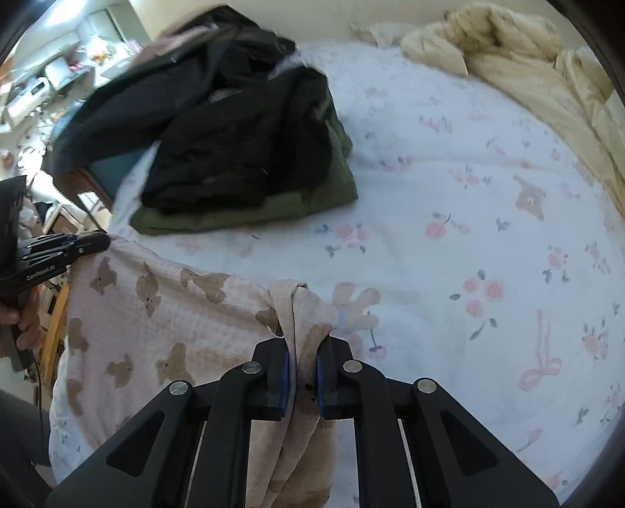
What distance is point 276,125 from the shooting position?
20.3 cm

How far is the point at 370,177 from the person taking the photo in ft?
0.84

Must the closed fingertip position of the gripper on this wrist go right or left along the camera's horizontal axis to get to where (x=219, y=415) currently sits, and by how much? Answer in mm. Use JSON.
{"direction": "left", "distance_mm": 24}

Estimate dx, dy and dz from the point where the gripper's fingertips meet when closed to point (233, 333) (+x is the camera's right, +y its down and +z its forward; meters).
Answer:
(-0.046, 0.011, 0.015)

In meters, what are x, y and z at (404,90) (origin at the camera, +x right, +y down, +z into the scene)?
(0.203, -0.339, 0.364)

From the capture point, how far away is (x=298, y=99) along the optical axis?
20.3 cm

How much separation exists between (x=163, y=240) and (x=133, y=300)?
0.507ft

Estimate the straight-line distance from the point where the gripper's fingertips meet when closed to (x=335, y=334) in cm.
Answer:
6.0

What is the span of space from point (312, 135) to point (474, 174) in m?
0.19

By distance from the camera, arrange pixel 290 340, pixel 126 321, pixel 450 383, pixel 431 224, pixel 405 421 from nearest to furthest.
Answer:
pixel 405 421 < pixel 290 340 < pixel 450 383 < pixel 126 321 < pixel 431 224

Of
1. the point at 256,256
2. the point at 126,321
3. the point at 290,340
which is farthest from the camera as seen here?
the point at 256,256

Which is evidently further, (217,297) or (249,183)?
(249,183)

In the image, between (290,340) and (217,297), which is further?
(217,297)

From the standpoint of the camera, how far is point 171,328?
159 millimetres

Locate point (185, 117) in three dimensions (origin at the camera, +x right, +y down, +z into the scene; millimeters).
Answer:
(-183, -223, 297)

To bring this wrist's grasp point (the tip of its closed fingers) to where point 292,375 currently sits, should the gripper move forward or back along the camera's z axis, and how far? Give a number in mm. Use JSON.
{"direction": "back", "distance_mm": 42}

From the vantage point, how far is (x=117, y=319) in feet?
0.54

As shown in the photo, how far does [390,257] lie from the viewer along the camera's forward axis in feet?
0.66

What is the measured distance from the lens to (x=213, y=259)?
254 millimetres

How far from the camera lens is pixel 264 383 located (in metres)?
0.07

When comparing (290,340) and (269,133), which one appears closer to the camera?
(290,340)

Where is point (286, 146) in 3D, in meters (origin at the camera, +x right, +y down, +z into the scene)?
(-0.015, -0.105, 0.206)

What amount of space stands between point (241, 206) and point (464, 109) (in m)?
0.41

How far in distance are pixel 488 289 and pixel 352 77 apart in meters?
0.58

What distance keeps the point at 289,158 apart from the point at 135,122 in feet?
1.52

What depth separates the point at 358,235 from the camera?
222 mm
